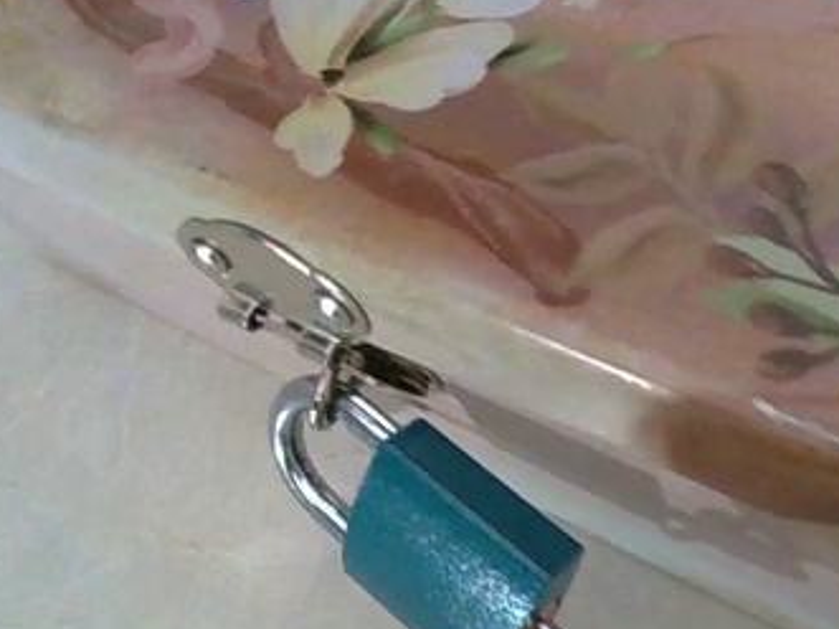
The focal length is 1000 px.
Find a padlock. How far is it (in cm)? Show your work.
Position in the image: (439, 541)
Endpoints: (359, 582), (463, 451)
Size in pixels = sqrt((463 - 359)**2 + (582 - 451)**2) = 167 px
Real size ~ 1.7 cm
Distance from the camera = focal length * real size / size in pixels = 1000 * 1.7 / 167 = 10.2 cm
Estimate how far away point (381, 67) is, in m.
0.095
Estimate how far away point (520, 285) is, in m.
0.084
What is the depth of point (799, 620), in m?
0.133
